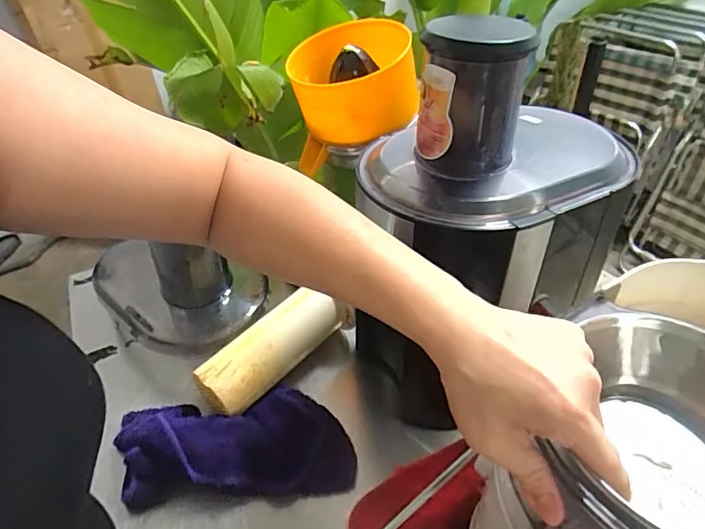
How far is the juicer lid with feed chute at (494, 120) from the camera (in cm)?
41.5
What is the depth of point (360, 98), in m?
0.57
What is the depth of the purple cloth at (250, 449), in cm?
50.4
